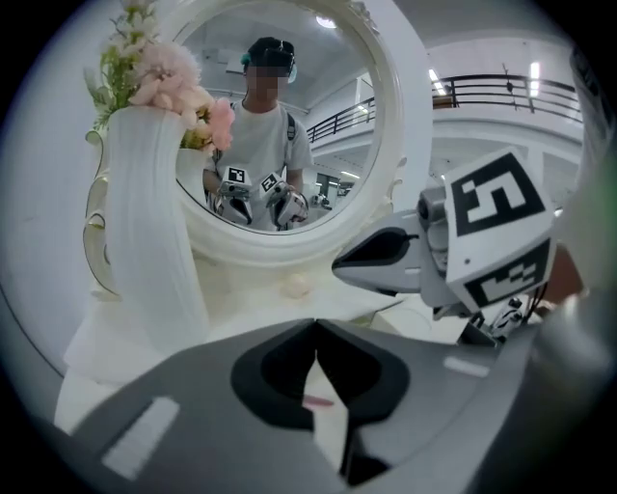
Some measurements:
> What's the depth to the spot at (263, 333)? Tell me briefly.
About 0.077 metres.
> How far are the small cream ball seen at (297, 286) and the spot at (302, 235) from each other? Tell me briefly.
Approximately 0.090 metres.
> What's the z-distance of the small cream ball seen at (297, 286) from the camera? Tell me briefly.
0.247 metres from the camera.
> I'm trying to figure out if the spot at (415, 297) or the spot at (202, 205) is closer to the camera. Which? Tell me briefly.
That would be the spot at (202, 205).
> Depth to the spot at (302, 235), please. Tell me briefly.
The camera is 0.263 metres from the spot at (302, 235).
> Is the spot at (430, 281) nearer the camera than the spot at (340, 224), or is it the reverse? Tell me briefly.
The spot at (430, 281) is closer to the camera.
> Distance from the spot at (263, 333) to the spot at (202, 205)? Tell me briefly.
It's about 0.198 metres.
